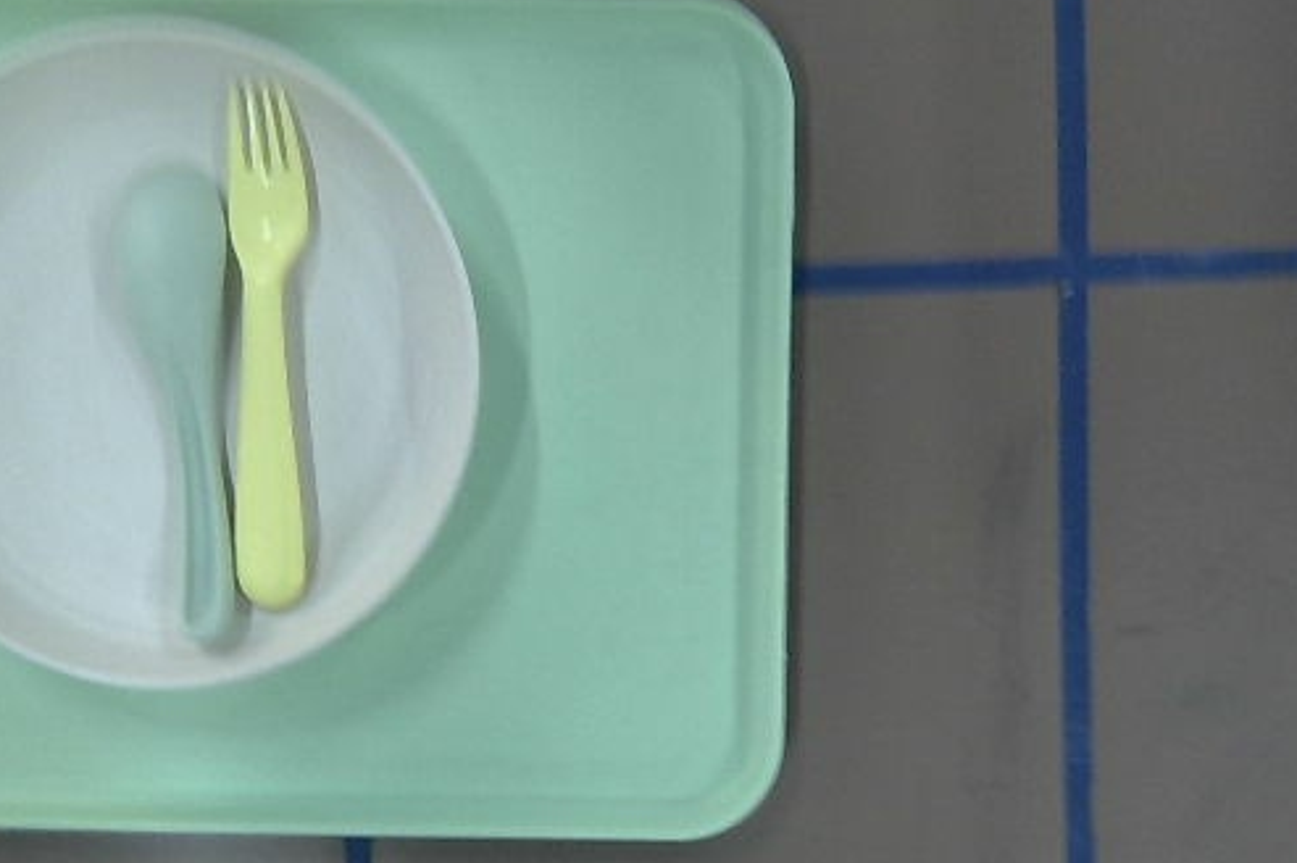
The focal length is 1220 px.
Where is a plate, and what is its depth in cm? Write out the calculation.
Pixel: (1, 403)
Edge pixels: (157, 22), (157, 685)
Size in the image = 685 - 22 = 663 px
Real size ≈ 20.6 cm
Depth = focal length * real size / size in the image = 1220 * 20.6 / 663 = 37.9 cm
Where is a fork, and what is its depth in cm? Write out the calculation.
Pixel: (269, 206)
Edge pixels: (268, 82), (277, 608)
Size in the image = sqrt((277 - 268)^2 + (608 - 82)^2) = 526 px
Real size ≈ 16.5 cm
Depth = focal length * real size / size in the image = 1220 * 16.5 / 526 = 38.3 cm
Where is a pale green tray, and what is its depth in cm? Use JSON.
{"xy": [572, 680], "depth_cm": 40.7}
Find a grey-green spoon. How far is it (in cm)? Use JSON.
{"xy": [169, 232], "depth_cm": 38.3}
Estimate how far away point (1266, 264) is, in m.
0.401
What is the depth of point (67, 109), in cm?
38.3
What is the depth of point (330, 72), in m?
0.396
